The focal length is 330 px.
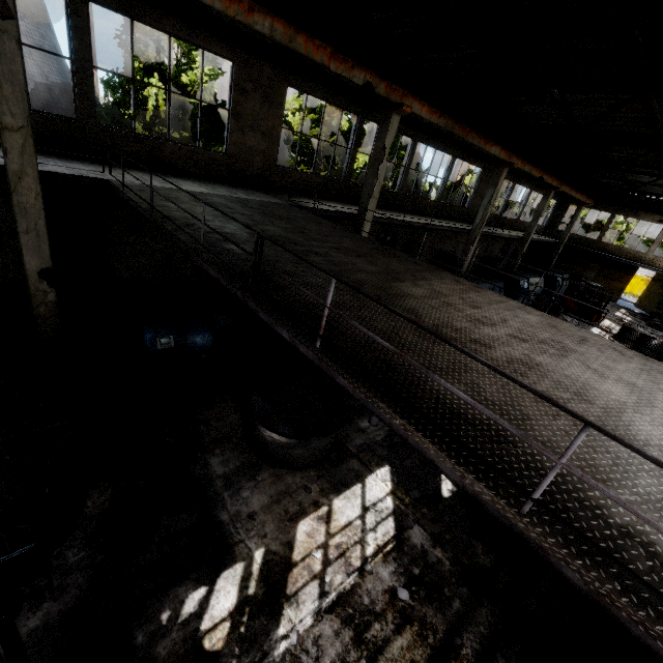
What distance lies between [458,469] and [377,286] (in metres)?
3.34

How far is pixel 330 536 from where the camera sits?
18.5ft

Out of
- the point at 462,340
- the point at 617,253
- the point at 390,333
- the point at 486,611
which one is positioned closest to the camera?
the point at 390,333

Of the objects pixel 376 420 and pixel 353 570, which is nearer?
pixel 353 570

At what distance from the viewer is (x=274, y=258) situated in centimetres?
506

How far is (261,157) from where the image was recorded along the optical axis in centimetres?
1216

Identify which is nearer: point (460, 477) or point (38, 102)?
point (460, 477)

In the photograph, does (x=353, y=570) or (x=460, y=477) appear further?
(x=353, y=570)

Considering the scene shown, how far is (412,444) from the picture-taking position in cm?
243

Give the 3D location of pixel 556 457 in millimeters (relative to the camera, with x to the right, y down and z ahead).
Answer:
(1150, 643, 1692)

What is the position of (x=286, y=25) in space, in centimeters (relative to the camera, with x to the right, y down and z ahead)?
(-108, -737, 798)

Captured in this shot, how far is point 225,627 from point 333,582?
5.19ft

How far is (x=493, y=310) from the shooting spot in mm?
5344

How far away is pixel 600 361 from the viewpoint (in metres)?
4.38

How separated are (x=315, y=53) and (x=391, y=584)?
1190 cm

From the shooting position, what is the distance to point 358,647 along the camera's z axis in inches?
173

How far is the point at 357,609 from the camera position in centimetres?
479

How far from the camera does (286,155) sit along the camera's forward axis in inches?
3061

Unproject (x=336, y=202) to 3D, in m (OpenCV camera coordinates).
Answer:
(0.21, -5.86, 15.07)

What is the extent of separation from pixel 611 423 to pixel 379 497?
4610 millimetres

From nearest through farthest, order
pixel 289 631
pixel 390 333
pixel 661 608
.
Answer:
pixel 661 608 → pixel 390 333 → pixel 289 631

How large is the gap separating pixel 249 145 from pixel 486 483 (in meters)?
12.8

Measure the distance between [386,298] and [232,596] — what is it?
15.2ft
